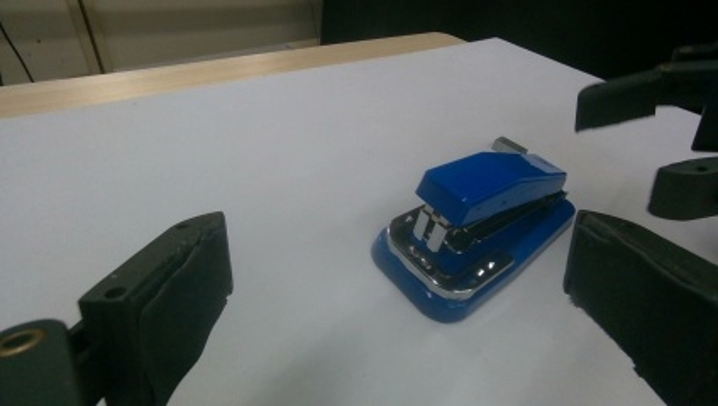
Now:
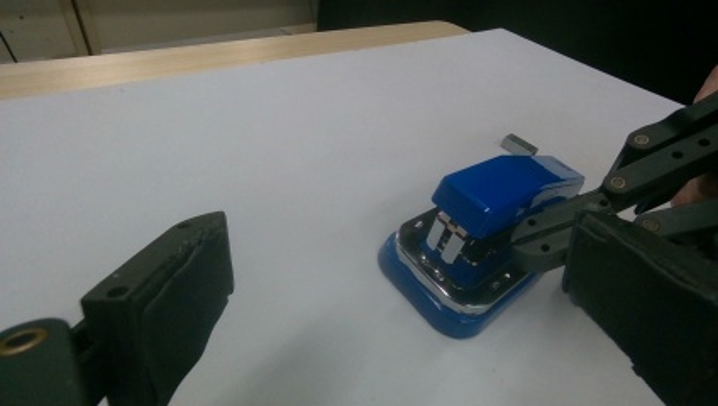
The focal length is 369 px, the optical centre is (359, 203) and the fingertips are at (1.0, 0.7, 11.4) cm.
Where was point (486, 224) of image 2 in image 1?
[465, 212]
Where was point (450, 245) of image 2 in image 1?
[434, 234]
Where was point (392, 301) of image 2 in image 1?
[383, 291]
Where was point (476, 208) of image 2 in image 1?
[454, 198]
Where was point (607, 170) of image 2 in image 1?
[594, 168]
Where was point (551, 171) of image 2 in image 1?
[532, 167]
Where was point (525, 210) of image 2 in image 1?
[504, 201]
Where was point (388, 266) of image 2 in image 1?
[380, 258]
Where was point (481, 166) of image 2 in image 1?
[463, 161]
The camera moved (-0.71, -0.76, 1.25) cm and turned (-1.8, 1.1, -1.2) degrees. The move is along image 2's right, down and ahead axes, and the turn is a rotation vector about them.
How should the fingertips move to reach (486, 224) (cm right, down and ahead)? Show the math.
Same point in image 1: (465, 212)
Lens distortion: small
Without the rotation = (465, 212) rotated by (1.8, -1.1, 1.2) degrees = (457, 203)
Disparity in x = 457 − 486 = -29 px
Pixels from centre = 457 − 359 = 98 px
Depth = (focal length × move right − pixels from centre × move ahead) ÷ disparity = (369 × (-0.71) − 98 × 1.25) ÷ (-29) = (-261.99 − 122.5) ÷ (-29) = -384.49 ÷ (-29) = 13.3 cm
Right of the camera = (x − centre x) × depth ÷ focal length = (486 − 359) × 13.3 ÷ 369 = 4.6 cm
Down from the camera = (y − centre y) × depth ÷ focal length = (224 − 203) × 13.3 ÷ 369 = 0.8 cm
Offset = (right, down, depth) − fingertips = (4.6, 0.8, 13.3) − (1.0, 0.7, 11.4) = (3.6, 0.1, 1.9) cm
Would closing now pinch that exact spot? no
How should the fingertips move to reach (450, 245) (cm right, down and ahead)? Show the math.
Same point in image 1: (434, 234)
Lens distortion: small
Without the rotation = (434, 234) rotated by (1.8, -1.1, 1.2) degrees = (426, 224)
Disparity in x = 426 − 450 = -24 px
Pixels from centre = 426 − 359 = 67 px
Depth = (focal length × move right − pixels from centre × move ahead) ÷ disparity = (369 × (-0.71) − 67 × 1.25) ÷ (-24) = (-261.99 − 83.75) ÷ (-24) = -345.74 ÷ (-24) = 14.4 cm
Right of the camera = (x − centre x) × depth ÷ focal length = (450 − 359) × 14.4 ÷ 369 = 3.6 cm
Down from the camera = (y − centre y) × depth ÷ focal length = (245 − 203) × 14.4 ÷ 369 = 1.6 cm
Offset = (right, down, depth) − fingertips = (3.6, 1.6, 14.4) − (1.0, 0.7, 11.4) = (2.6, 0.9, 3.0) cm
Would closing now pinch that exact spot? no
